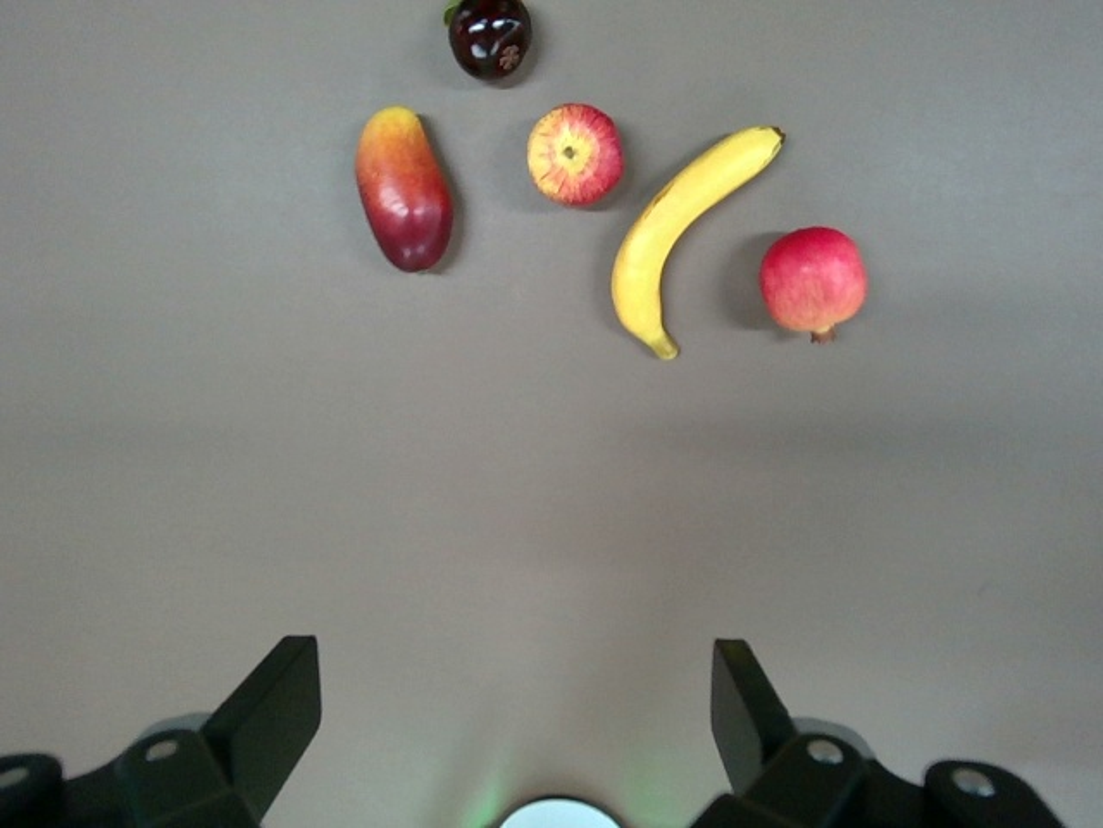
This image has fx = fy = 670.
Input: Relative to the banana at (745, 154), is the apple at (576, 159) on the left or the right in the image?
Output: left
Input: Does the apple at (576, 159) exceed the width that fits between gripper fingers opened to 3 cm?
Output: Yes.
